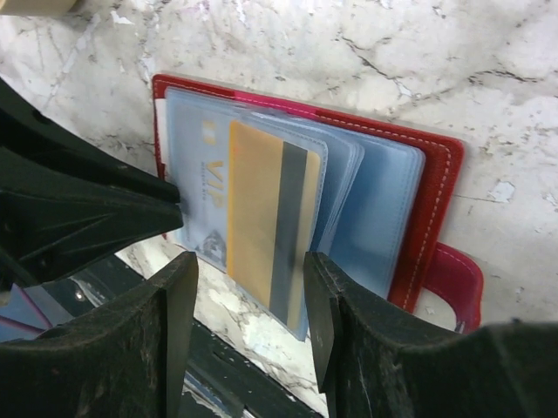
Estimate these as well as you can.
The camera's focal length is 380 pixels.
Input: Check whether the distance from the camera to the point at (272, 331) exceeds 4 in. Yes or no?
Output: Yes
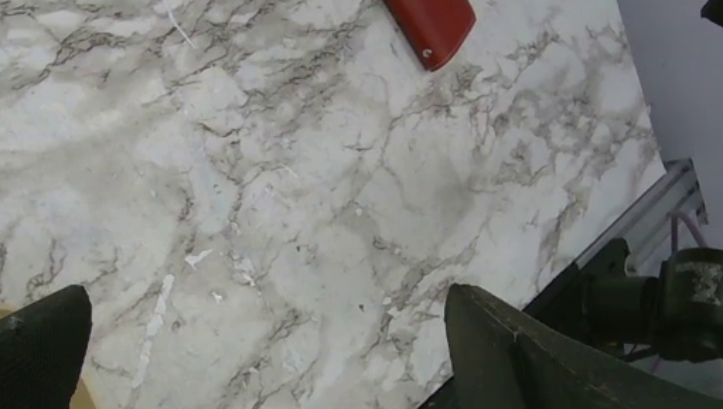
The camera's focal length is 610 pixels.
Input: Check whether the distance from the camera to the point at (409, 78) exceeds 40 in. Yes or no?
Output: No
